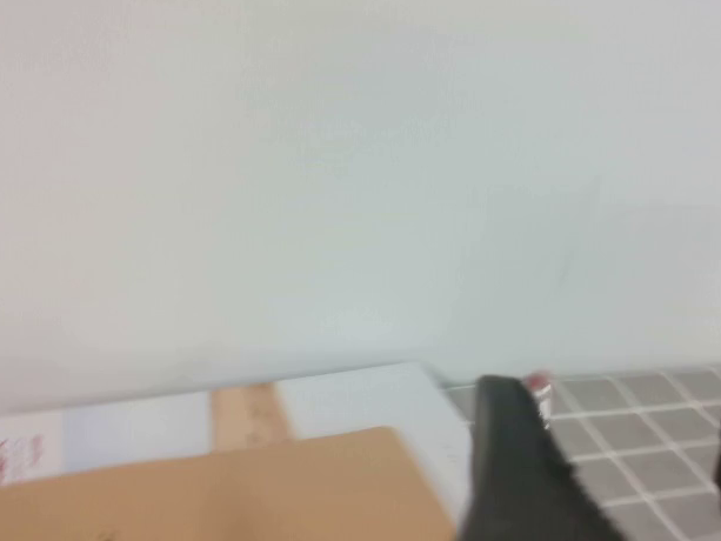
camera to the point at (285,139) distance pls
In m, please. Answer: The point at (285,139) sits about 0.383 metres away.
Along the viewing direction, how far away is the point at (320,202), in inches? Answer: 16.1 inches.
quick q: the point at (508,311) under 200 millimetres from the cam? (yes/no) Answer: No.
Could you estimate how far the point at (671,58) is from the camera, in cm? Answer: Maybe 41.6 centimetres.
